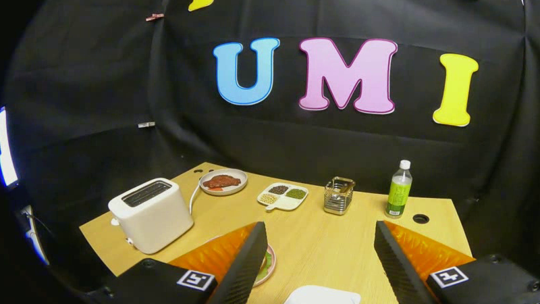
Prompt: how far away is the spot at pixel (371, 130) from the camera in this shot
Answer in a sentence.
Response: Relative to the camera, the spot at pixel (371, 130) sits at a depth of 0.724 m.

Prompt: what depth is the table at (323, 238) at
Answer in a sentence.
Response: The depth of the table at (323, 238) is 0.552 m.

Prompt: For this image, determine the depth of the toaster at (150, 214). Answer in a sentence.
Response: In camera coordinates, the toaster at (150, 214) has a depth of 0.485 m.

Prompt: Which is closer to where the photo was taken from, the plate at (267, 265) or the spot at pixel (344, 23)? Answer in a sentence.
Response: For the plate at (267, 265) versus the spot at pixel (344, 23), closer to the camera is the plate at (267, 265).

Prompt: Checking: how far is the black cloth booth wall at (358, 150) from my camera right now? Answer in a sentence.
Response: The distance from the camera to the black cloth booth wall at (358, 150) is 0.778 m.

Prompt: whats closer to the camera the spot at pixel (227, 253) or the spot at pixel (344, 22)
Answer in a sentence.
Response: Between the spot at pixel (227, 253) and the spot at pixel (344, 22), the lens is nearest to the spot at pixel (227, 253).

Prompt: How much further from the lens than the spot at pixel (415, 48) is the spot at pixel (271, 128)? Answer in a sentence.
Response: How much farther the spot at pixel (271, 128) is than the spot at pixel (415, 48) from the camera: 0.381 m.

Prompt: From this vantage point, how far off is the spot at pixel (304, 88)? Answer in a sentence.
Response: Looking through the camera, the spot at pixel (304, 88) is about 0.782 m away.

